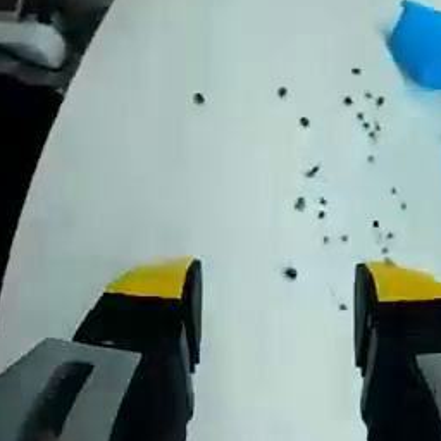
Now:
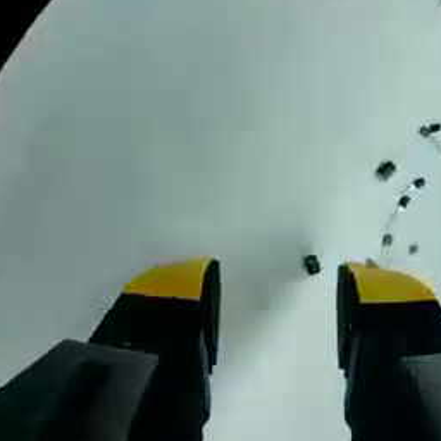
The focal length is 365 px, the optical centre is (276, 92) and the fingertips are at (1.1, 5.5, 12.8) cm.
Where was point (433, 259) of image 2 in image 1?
[361, 238]
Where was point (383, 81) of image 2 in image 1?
[269, 158]
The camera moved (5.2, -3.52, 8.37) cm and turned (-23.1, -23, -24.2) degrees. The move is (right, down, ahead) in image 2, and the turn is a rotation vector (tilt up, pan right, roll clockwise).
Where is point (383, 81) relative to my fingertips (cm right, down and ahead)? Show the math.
In image 1: (269, 158)
Lens distortion: small
With the camera's turn undone = (269, 158) rotated by (23.1, 23, 24.2) degrees = (424, 35)
Parallax in y = 35 − 81 = -46 px
Pixels from centre = 35 − 92 = -57 px
Depth = (focal length × move down − pixels from centre × move ahead) / parallax = (365 × (-3.52) − (-57) × 8.37) / (-46) = (-1284.8 − (-477.09)) / (-46) = -807.71 / (-46) = 17.6 cm
Right of the camera ≈ 5.3 cm
Down from the camera ≈ -0.5 cm
From the fingertips = (right, down, depth) − fingertips = (5.3, -0.5, 17.6) − (1.1, 5.5, 12.8) = (4.2, -6.0, 4.8) cm
Between the fingers? no
